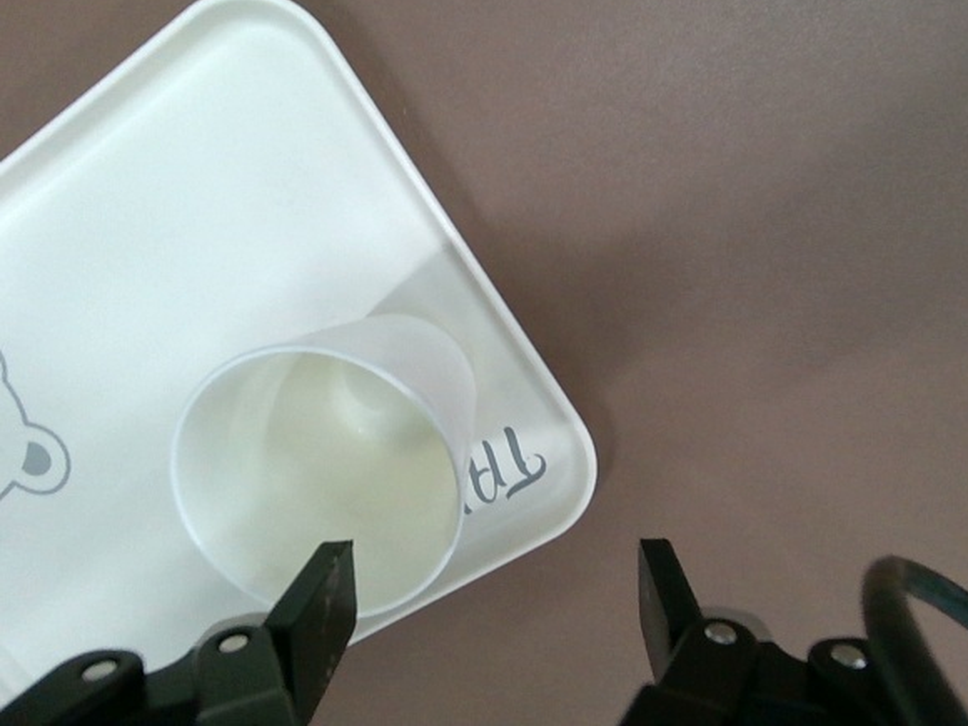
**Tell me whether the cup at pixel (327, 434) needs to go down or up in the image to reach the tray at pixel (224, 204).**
Up.

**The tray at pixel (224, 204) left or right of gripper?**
Left.

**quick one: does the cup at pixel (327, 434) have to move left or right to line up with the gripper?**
Right.

